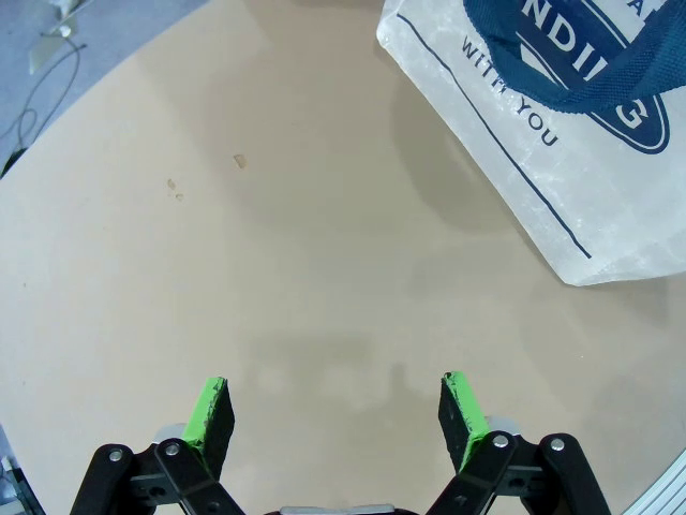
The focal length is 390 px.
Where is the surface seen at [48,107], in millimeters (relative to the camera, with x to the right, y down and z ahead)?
(-1482, -780, 1446)

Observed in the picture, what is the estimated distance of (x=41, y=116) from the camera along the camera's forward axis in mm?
1445

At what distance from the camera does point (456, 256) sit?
0.808 feet

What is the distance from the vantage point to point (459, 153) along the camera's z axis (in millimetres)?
257

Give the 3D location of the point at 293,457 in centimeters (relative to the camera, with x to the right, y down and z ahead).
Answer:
(-3.3, 13.0, 23.6)

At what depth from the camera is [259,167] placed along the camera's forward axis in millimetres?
272

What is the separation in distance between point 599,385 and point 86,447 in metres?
0.40

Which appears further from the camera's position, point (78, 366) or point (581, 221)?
point (78, 366)

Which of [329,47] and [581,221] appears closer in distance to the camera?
[581,221]

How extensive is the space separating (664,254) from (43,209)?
48.8 centimetres

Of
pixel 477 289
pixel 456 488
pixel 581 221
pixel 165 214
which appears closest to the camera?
pixel 456 488

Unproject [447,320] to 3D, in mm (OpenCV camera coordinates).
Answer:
(67, 37, 241)

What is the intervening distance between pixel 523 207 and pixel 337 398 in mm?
174

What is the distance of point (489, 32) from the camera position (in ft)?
0.44

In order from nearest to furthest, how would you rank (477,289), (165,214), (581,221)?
(581,221) → (477,289) → (165,214)

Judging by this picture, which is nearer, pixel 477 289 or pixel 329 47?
pixel 477 289

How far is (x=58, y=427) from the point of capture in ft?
0.84

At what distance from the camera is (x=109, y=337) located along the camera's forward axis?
0.866ft

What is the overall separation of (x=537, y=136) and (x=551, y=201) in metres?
0.04

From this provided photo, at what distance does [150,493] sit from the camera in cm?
8.6

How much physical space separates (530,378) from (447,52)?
22.0 cm

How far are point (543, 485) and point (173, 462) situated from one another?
0.10 metres

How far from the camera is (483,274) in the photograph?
242mm
